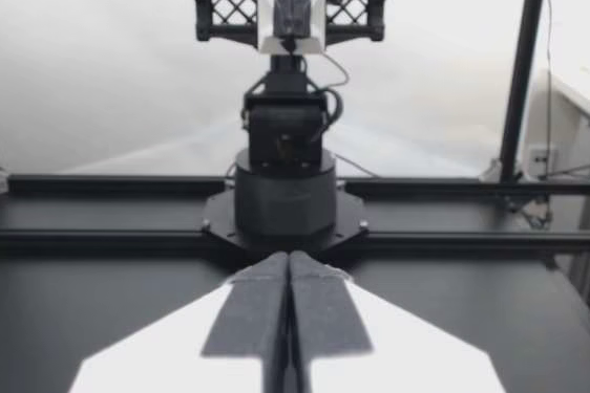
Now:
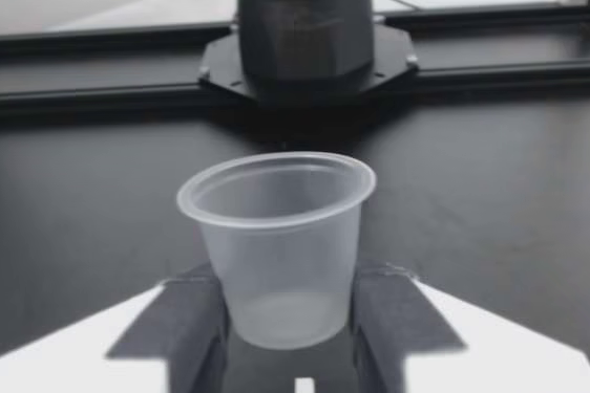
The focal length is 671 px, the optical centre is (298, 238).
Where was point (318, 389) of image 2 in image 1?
out of view
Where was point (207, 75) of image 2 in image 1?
[208, 227]
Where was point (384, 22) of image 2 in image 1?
[345, 188]
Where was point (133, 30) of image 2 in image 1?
[146, 178]
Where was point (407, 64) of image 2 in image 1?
[360, 228]
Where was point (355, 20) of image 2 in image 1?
[323, 194]
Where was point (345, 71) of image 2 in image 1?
[314, 230]
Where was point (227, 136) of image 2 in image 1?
[222, 276]
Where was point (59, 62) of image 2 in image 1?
[84, 201]
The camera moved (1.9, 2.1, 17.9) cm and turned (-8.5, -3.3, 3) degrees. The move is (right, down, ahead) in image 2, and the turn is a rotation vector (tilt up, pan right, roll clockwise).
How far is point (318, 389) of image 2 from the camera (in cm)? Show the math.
Same point in image 1: out of view, so can't triangulate
Depth by eye ≈ 33.4 cm
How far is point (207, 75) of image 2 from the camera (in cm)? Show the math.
Same point in image 1: (208, 227)
Lens distortion: small
Corrected for the turn = (208, 227) rotated by (8.5, 3.3, -3) degrees = (243, 131)
Parallax in y = 131 - 75 = 56 px
Pixels from centre = 131 - 238 = -107 px
Depth = (focal length · move down - pixels from centre · move ahead) / parallax = (671 · 2.1 - (-107) · 17.9) / 56 = (1409.1 - (-1915.3)) / 56 = 3324.4 / 56 = 59.4 cm
